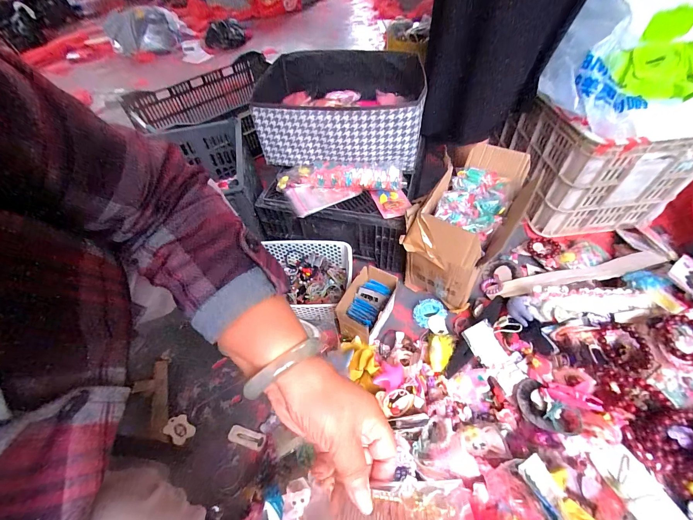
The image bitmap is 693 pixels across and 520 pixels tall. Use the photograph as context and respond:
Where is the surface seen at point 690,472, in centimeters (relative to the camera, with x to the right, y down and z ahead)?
(53.4, 33.0, 46.6)

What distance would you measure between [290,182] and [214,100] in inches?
37.42

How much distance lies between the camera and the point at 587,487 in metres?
0.48

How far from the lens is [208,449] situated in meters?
0.60

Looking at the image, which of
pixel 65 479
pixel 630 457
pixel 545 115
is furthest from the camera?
pixel 545 115

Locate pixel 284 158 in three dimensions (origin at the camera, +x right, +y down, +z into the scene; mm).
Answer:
(-170, -280, 826)

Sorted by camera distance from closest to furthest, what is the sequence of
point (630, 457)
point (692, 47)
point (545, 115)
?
point (630, 457) → point (692, 47) → point (545, 115)

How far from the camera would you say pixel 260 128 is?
0.76m

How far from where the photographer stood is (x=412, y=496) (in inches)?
8.88

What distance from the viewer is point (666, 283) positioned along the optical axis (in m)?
0.63

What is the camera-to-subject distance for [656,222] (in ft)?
2.81

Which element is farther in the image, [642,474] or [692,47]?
[692,47]

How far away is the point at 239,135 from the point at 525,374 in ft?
3.19

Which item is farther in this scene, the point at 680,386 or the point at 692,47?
the point at 692,47

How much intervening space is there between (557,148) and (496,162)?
7.03 inches

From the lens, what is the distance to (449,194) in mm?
696

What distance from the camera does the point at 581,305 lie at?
0.66 m

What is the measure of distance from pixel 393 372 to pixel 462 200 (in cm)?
40.7

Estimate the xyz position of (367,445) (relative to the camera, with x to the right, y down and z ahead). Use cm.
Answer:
(1.8, 15.5, 25.0)

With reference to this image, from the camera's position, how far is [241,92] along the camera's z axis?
55.73 inches

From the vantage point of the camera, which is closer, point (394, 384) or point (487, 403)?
point (394, 384)

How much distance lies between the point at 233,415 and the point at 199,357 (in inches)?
6.68

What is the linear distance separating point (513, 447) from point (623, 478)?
0.15 m
